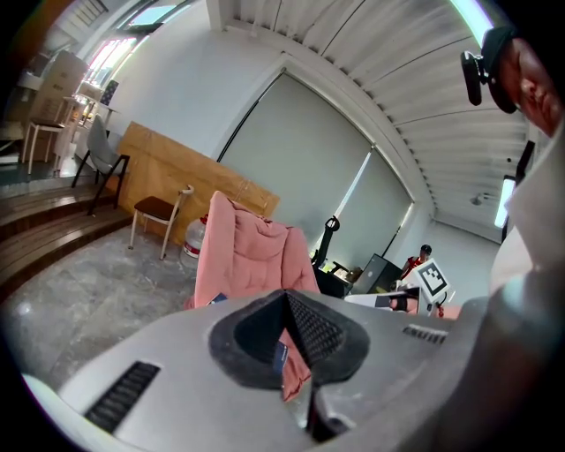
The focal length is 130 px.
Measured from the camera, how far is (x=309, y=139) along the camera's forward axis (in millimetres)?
1505

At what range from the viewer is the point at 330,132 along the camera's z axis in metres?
1.532

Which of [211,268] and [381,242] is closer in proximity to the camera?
[211,268]

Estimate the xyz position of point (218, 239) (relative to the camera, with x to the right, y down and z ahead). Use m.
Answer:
(-0.207, 0.049, 0.400)

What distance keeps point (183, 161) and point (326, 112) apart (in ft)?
5.987

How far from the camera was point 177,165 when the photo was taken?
3.355ft

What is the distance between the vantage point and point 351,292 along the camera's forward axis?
5.791 feet

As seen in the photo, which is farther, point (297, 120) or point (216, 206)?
point (297, 120)

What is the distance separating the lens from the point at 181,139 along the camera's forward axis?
3.388ft

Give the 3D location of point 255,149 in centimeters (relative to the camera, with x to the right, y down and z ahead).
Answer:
(-32.5, -86.8, 141.7)

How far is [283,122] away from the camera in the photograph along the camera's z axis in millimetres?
1388

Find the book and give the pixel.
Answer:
[217, 298]

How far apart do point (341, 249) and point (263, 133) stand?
1977 millimetres

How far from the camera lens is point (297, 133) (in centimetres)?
145.7

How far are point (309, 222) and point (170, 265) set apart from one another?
1.627 metres

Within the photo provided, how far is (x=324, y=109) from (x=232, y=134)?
1.254 meters

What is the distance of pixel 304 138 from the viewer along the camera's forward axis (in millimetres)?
1488

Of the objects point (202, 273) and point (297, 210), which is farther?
point (297, 210)

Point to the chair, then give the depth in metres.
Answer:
(247,257), 0.592 metres
